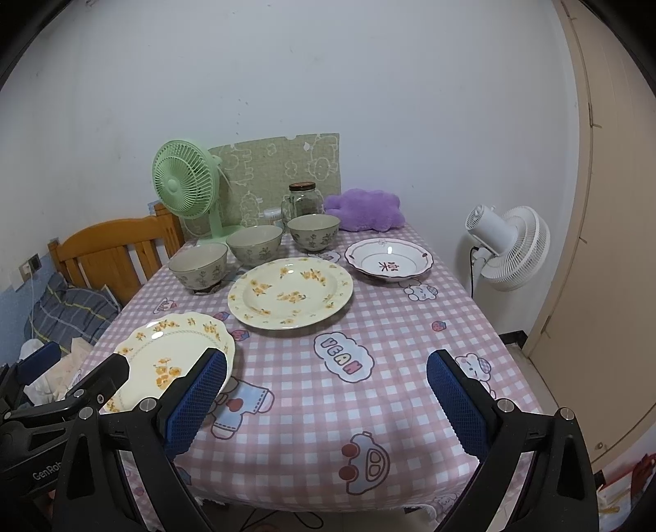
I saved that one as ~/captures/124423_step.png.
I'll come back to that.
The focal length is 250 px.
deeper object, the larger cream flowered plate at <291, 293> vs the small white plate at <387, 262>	the small white plate
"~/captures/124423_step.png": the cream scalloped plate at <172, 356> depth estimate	12.2 in
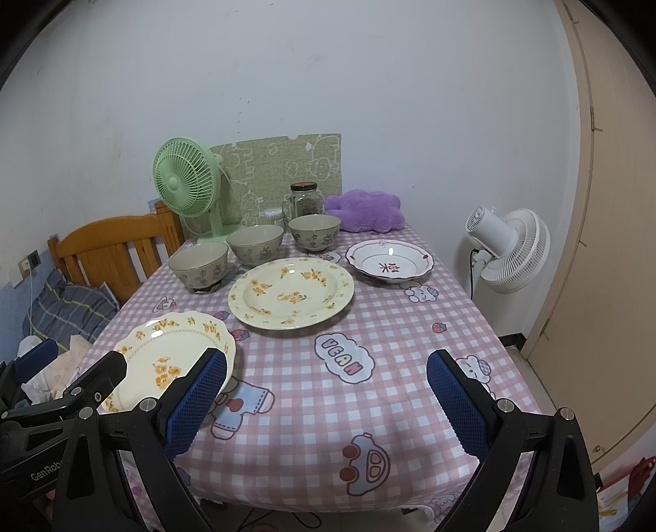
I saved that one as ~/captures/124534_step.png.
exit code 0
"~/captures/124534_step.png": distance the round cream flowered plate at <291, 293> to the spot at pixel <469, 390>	15.1 in
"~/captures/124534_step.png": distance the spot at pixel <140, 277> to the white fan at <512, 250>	53.5 in
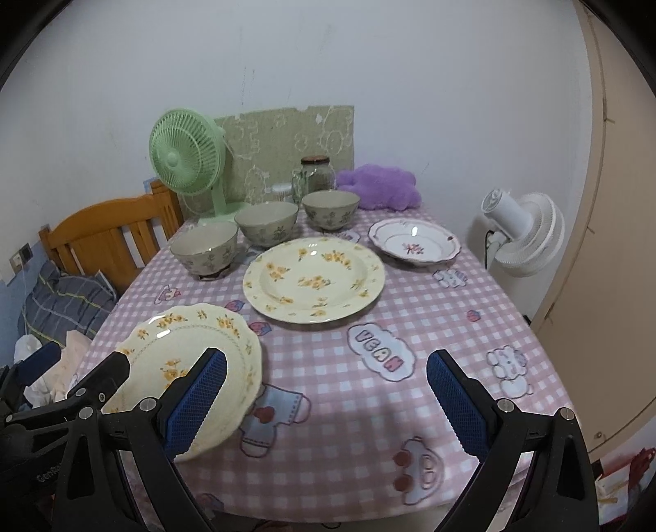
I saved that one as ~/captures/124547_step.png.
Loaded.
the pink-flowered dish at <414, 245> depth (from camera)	18.6 in
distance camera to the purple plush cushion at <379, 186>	24.0 in
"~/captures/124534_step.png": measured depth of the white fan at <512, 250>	23.3 in
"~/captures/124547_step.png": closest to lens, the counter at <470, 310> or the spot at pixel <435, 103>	the counter at <470, 310>
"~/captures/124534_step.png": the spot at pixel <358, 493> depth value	6.5 in
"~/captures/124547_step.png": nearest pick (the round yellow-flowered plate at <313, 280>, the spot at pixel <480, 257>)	the round yellow-flowered plate at <313, 280>
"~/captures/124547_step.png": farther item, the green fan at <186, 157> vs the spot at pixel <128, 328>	the green fan at <186, 157>
